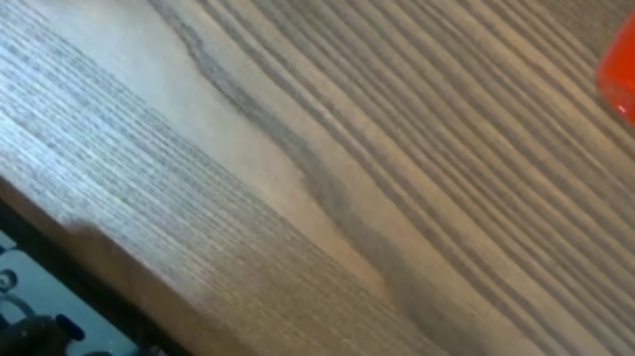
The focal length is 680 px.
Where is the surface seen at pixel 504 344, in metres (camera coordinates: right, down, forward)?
(0.090, 0.079, 0.322)

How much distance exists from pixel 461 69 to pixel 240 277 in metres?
0.146

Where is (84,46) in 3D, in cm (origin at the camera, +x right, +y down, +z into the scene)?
(-11.0, -6.3, 33.1)

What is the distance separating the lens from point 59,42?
33.3cm

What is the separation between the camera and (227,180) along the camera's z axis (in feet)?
1.085

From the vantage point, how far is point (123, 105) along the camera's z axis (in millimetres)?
333

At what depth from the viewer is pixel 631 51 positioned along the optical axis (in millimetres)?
250

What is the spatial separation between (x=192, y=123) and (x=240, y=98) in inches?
1.03

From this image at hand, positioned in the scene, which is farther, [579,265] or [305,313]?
[305,313]

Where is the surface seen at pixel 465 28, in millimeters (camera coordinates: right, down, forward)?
(67, -68, 298)

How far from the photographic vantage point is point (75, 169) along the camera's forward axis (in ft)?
1.126

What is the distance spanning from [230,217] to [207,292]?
1.56 inches

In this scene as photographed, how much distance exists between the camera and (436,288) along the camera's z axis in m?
0.323

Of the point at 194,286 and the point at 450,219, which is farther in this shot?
the point at 194,286

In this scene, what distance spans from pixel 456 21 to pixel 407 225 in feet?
0.321

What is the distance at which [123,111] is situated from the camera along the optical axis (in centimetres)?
33.3

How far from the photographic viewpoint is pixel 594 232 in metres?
0.305

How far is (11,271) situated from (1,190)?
1.75 inches

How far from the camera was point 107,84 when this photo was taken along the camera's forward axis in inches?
13.09

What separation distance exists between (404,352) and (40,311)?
16.9 cm

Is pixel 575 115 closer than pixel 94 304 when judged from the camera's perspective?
Yes
